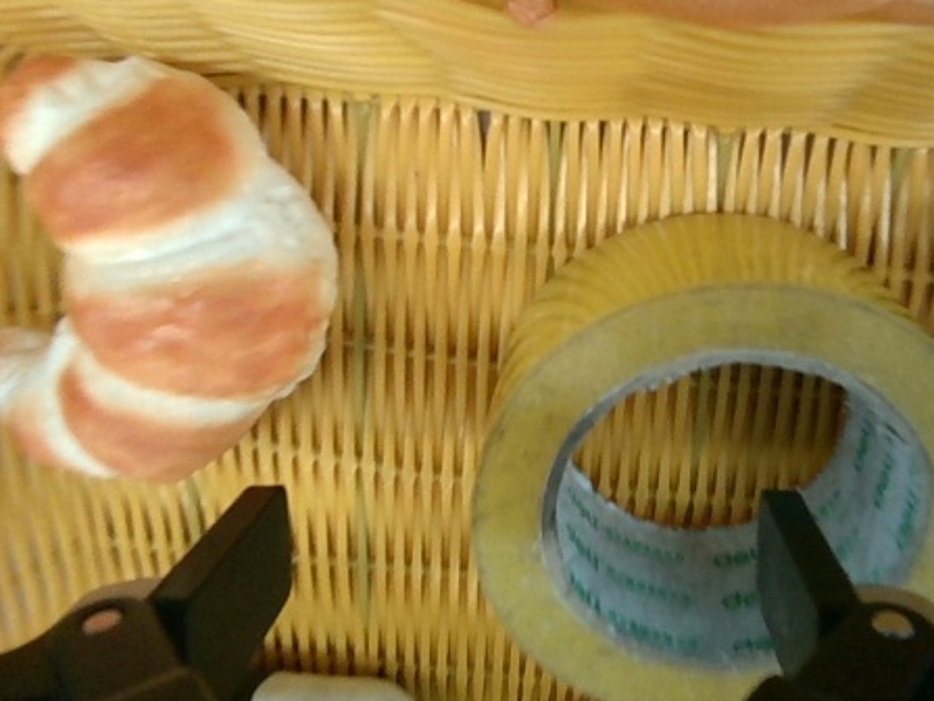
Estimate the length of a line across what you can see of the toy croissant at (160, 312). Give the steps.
Real size ≈ 9.2 cm
Endpoints: (156, 65), (163, 480)
Apparent size = √((163 - 156)² + (480 - 65)²) = 415 px
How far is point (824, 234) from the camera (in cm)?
20.3
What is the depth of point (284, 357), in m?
0.17
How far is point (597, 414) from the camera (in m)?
0.17
